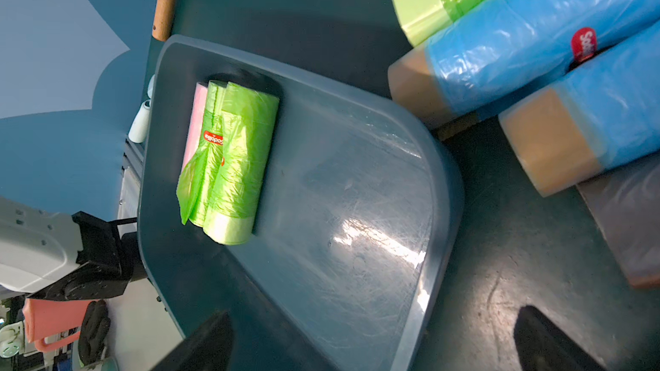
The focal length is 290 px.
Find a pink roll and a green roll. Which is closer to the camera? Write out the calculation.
Pink roll: at (200, 98), depth ≈ 32.2 cm
Green roll: at (248, 107), depth ≈ 26.7 cm
Depths: 26.7 < 32.2
Closer to the camera: green roll
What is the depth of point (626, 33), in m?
0.123
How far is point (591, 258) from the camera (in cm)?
15.0
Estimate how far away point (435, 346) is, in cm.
20.1
